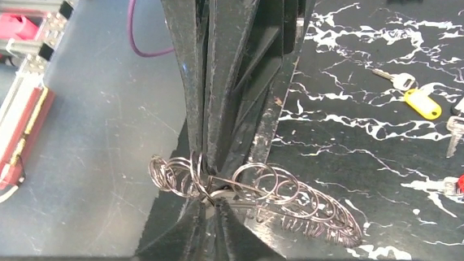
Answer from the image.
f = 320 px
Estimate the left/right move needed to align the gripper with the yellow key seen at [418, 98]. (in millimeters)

It's 265 mm right.

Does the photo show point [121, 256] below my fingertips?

Yes.

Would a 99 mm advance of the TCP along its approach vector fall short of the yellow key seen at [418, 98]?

yes

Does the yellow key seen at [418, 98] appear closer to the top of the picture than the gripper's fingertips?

Yes.

